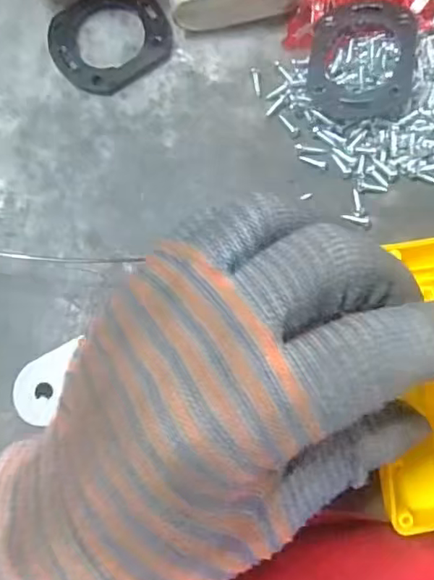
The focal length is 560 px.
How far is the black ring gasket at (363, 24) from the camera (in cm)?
26.2
